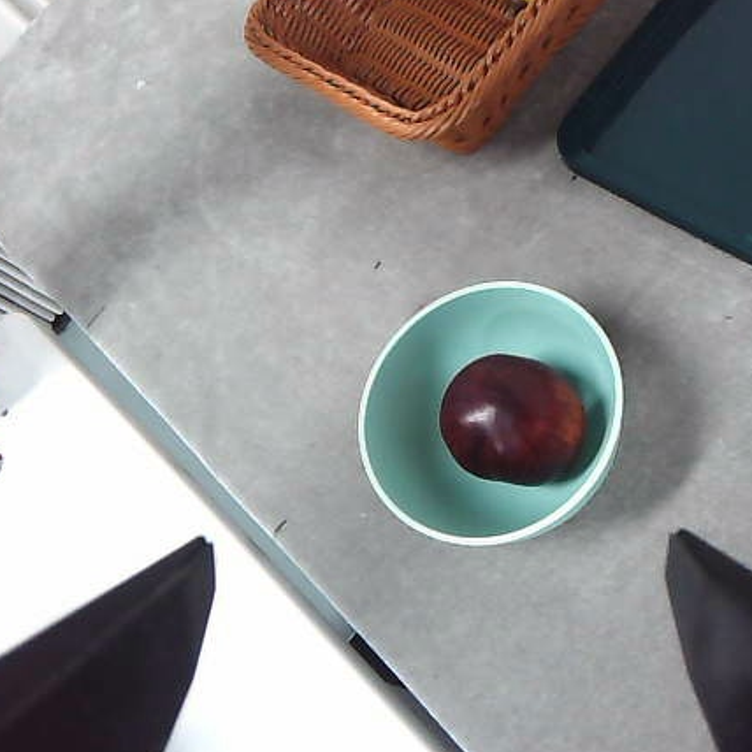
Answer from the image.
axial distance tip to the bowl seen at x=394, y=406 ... 23.3 cm
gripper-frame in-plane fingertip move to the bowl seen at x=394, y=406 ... left: 2.2 cm; down: 7.8 cm
